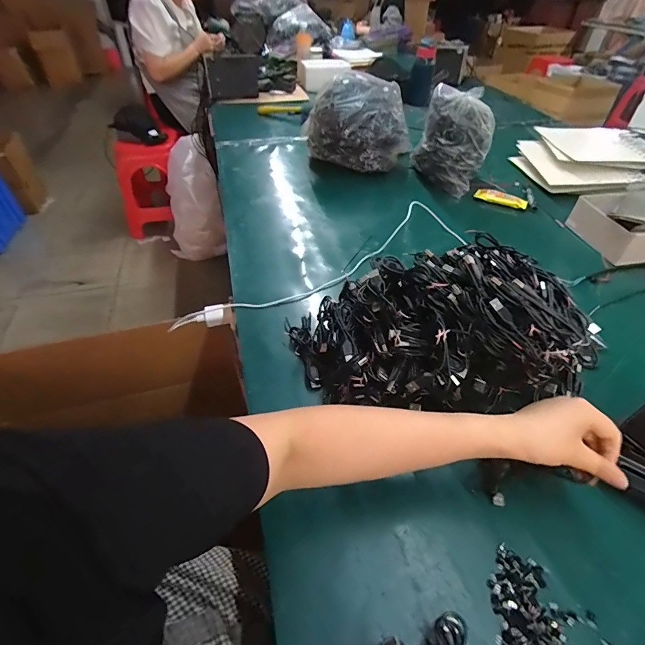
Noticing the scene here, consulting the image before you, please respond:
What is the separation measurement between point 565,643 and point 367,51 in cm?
261.4

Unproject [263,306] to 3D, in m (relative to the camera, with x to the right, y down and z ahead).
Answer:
(-0.097, -0.027, 0.624)

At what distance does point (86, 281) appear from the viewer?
67.87 inches

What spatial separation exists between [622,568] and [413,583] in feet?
0.686

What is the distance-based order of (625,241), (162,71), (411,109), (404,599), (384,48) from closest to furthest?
(404,599) < (625,241) < (411,109) < (162,71) < (384,48)

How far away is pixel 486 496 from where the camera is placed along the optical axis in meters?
0.408

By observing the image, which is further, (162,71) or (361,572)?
(162,71)

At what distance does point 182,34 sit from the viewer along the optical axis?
1832mm

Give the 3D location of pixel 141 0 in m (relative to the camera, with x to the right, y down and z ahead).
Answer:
(-0.770, -1.371, 1.610)

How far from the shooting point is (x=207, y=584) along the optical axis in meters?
0.430

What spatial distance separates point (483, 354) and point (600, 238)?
495 millimetres

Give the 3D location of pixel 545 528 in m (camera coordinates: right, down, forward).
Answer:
(0.229, 0.212, 0.389)

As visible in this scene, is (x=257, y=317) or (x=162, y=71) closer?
(x=257, y=317)

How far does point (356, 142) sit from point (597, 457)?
824 millimetres

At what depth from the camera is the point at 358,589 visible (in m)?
0.351

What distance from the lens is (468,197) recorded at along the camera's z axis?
91.2 centimetres

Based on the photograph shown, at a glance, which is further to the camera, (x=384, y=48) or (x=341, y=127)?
(x=384, y=48)

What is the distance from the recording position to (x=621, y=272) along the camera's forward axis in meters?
0.700

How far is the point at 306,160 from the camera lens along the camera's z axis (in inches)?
42.56

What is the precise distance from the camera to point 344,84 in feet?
2.893

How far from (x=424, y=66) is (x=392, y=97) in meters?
0.601

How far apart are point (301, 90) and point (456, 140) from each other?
37.11 inches

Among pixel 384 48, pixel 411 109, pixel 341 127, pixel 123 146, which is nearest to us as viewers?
pixel 341 127
